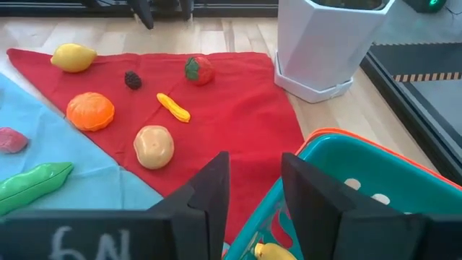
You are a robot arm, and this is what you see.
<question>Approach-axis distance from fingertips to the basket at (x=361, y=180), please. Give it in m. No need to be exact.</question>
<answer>Looks like 0.09 metres.</answer>
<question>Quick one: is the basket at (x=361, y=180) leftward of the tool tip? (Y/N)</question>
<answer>N.</answer>
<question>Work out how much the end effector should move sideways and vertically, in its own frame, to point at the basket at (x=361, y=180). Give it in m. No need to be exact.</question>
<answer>It's 0.11 metres to the right and 0.07 metres down.</answer>
